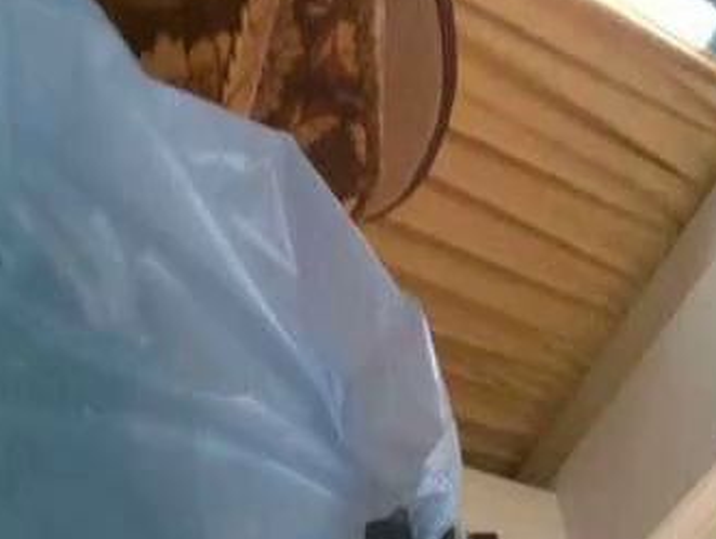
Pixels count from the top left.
Please report the distance between the lens and point (595, 280). Report lengths in feet. Round it. Just the number. 10
Along the viewing direction, how far away is point (548, 42)? Report lengths in feet. Round it. Just the number. 8
Tell me how far into the scene point (650, 156) sits, measured from the camera. Report lengths in feet. Round it. Just the number. 9
What's the depth to point (513, 301)? Report lengths in feet. Round it. Just the number. 10
Estimate depth: point (591, 485). Report lengths in feet. Round it. Just the number. 10
Is point (539, 150) more in the foreground than point (561, 327)? yes
What's the distance between point (513, 301) and point (650, 156)? Report lengths in feet. Round it. Just the number. 2
